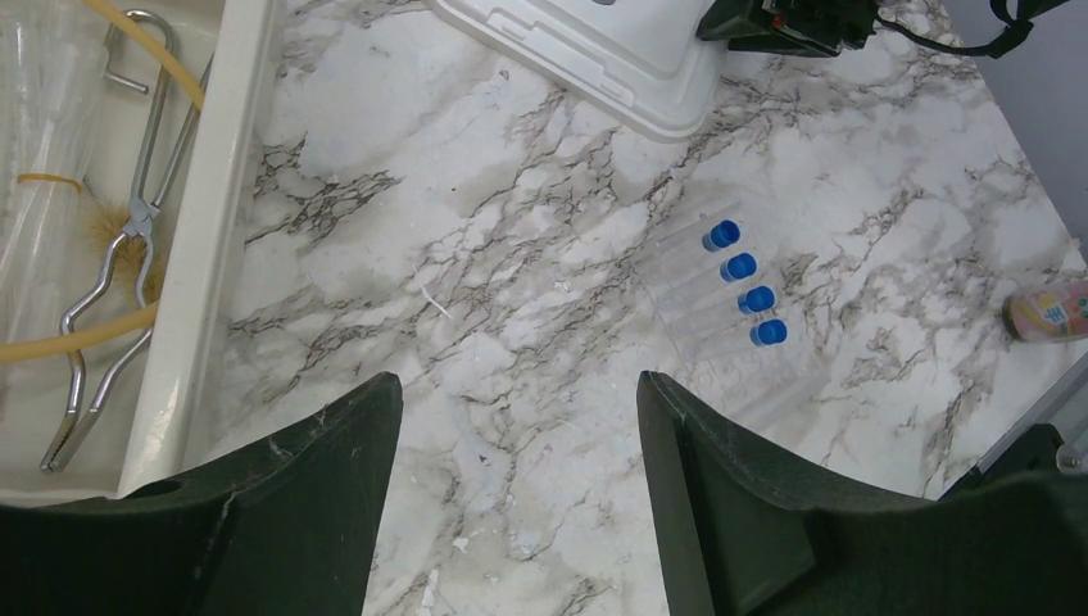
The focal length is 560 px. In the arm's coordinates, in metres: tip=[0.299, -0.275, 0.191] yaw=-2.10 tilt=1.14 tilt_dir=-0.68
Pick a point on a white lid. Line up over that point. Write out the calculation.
White lid: pixel (621, 50)
Where the gripper would land: (437, 419)
Gap right in the image ≈ 0.111 m
Gap up in the image ≈ 0.248 m
Image right, in the arm's axes = (cos(yaw), sin(yaw)) = (cos(-2.10), sin(-2.10)) = (-0.505, -0.863)
Image up, in the arm's axes = (-sin(yaw), cos(yaw)) = (0.863, -0.505)
Move = gap right × image right + gap up × image up = 0.111 × (-0.505, -0.863) + 0.248 × (0.863, -0.505) = (0.158, -0.221) m
New position = tip + move = (0.299, -0.275) + (0.158, -0.221) = (0.457, -0.496) m
Distance to move = √(0.158² + (-0.221)²) = 0.272 m
Lined up before moving (within 0.02 m)? 0.272 ≥ 0.02, so no
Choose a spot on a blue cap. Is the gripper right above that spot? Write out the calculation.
Blue cap: pixel (738, 268)
Where the gripper would land: (437, 419)
Gap right in the image ≈ 0.141 m
Gap up in the image ≈ 0.073 m
Image right, in the arm's axes = (cos(yaw), sin(yaw)) = (cos(-2.10), sin(-2.10)) = (-0.505, -0.863)
Image up, in the arm's axes = (-sin(yaw), cos(yaw)) = (0.863, -0.505)
Move = gap right × image right + gap up × image up = 0.141 × (-0.505, -0.863) + 0.073 × (0.863, -0.505) = (-0.008, -0.159) m
New position = tip + move = (0.299, -0.275) + (-0.008, -0.159) = (0.291, -0.434) m
Distance to move = √((-0.008)² + (-0.159)²) = 0.159 m
Lined up (within 0.02 m)? 0.159 ≥ 0.02, so no
